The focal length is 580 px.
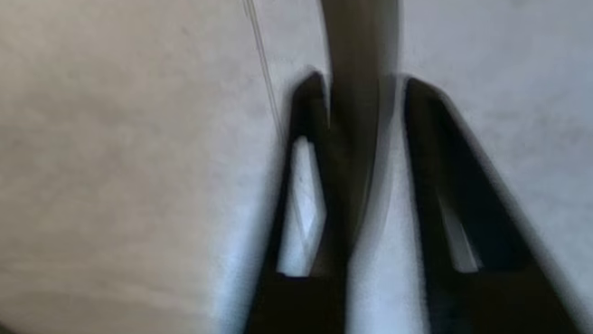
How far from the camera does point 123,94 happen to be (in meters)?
0.287

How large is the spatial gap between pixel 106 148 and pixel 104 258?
9.9 cm

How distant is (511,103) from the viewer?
0.332m

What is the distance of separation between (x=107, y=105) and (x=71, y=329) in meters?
0.217

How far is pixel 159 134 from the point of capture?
0.309m

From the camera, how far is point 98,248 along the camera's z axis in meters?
0.372

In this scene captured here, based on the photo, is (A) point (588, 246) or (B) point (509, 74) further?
(A) point (588, 246)

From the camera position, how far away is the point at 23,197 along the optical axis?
330 millimetres

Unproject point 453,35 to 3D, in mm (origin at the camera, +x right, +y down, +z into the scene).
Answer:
(80, -67, 289)

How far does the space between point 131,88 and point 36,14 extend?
0.055m

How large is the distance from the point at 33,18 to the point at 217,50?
8.0 cm

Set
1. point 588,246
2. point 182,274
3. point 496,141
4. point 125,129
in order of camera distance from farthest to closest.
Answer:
point 588,246, point 182,274, point 496,141, point 125,129

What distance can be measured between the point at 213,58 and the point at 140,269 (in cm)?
17.7

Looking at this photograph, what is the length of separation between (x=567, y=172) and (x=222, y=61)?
25.2 centimetres

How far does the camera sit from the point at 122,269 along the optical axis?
0.391 meters

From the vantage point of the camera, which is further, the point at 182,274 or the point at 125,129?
the point at 182,274

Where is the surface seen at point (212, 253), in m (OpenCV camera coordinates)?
(-0.055, 0.056, 0.392)

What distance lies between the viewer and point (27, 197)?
33.0 centimetres

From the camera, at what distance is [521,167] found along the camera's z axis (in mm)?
376

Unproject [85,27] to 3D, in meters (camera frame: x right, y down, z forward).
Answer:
(-0.093, -0.062, 0.256)

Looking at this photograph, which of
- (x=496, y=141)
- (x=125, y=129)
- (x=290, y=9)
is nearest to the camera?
(x=290, y=9)

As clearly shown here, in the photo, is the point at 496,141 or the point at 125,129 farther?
the point at 496,141

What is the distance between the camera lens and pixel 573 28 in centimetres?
29.8
